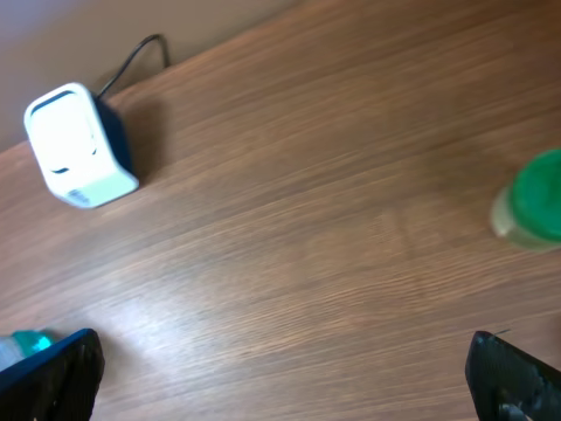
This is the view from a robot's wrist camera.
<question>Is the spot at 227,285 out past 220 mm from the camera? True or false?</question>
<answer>true</answer>
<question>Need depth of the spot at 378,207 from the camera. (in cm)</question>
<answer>Approximately 38.4 cm.</answer>
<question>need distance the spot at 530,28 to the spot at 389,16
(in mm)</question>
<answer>~144 mm</answer>
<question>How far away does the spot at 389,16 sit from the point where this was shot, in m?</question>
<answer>It's roughly 0.431 m from the lens.</answer>
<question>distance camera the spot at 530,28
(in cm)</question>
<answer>It's about 38.1 cm away.</answer>
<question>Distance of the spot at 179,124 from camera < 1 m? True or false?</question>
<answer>true</answer>
